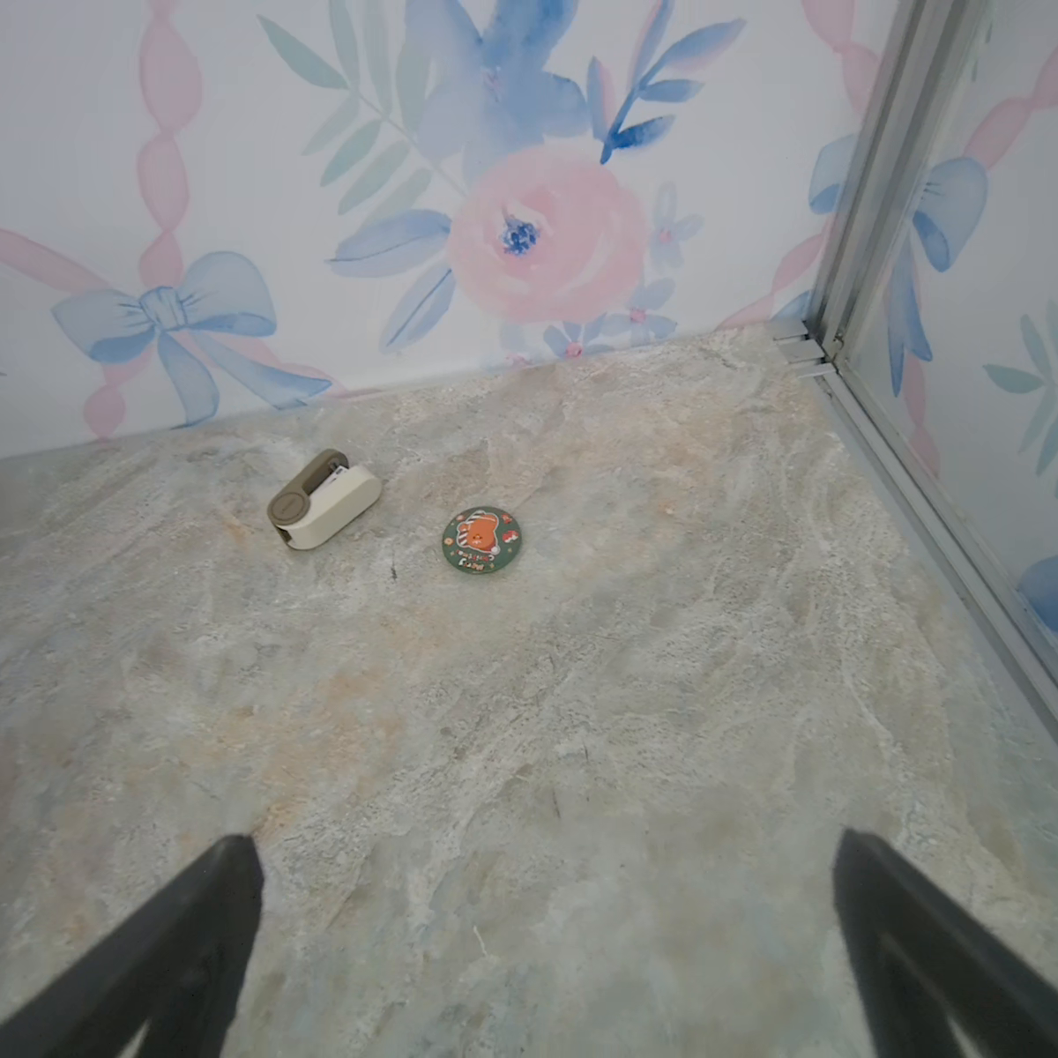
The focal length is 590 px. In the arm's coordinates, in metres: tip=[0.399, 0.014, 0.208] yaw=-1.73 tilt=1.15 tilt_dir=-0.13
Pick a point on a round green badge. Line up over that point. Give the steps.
Round green badge: at (479, 540)
Spot straight below the gripper: (572, 973)
Error right in the picture ≈ -0.051 m
Error up in the picture ≈ 0.205 m
Picture right, in the arm's axes = (cos(yaw), sin(yaw)) = (cos(-1.73), sin(-1.73)) = (-0.159, -0.987)
Picture up, in the arm's axes = (-sin(yaw), cos(yaw)) = (0.987, -0.159)
Move = error right × picture right + error up × picture up = -0.051 × (-0.159, -0.987) + 0.205 × (0.987, -0.159) = (0.210, 0.018) m
Goal = tip + move = (0.399, 0.014) + (0.210, 0.018) = (0.609, 0.032) m
Distance to move = √(0.210² + 0.018²) = 0.211 m
Lined up before moving (within 0.02 m)? 0.211 ≥ 0.02, so no
